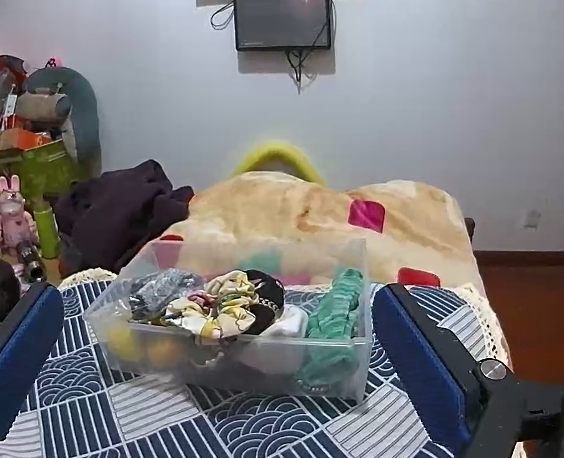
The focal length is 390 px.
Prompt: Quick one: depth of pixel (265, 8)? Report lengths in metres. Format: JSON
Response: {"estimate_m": 1.38}

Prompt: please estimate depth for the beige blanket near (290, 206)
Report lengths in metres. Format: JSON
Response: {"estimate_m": 0.91}

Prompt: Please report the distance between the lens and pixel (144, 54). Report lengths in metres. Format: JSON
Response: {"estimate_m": 1.60}

